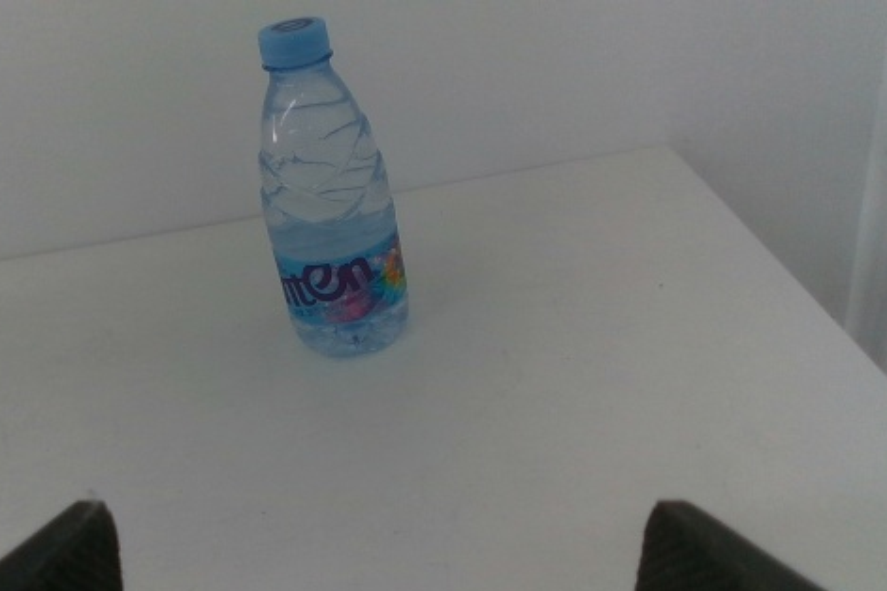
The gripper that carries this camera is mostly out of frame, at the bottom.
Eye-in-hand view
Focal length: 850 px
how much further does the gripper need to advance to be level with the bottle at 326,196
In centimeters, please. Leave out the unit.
30.7
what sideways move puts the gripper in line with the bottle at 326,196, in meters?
left 0.011
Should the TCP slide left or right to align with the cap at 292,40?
left
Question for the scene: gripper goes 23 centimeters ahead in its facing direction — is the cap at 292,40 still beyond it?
Yes
